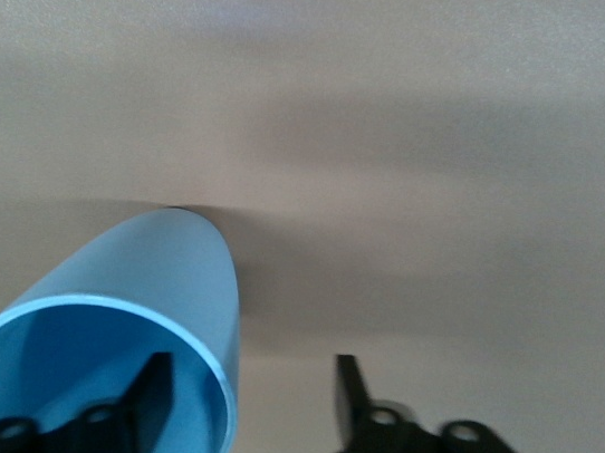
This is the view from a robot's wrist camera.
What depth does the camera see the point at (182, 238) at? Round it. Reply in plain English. Its depth is about 16 centimeters.
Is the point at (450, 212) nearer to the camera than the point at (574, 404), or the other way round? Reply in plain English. The closer one is the point at (450, 212).
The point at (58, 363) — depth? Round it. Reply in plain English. Roughly 15 centimeters from the viewpoint.
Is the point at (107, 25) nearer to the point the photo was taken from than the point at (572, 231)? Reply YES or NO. YES
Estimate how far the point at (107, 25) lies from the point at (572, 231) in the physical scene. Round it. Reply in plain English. Close to 24 centimeters.
